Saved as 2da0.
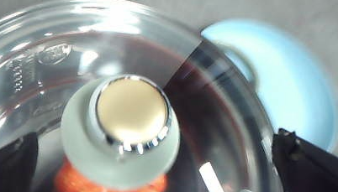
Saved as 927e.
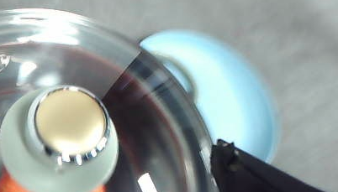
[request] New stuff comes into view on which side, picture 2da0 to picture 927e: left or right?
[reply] Right
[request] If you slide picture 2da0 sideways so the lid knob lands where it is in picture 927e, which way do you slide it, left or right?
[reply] Left
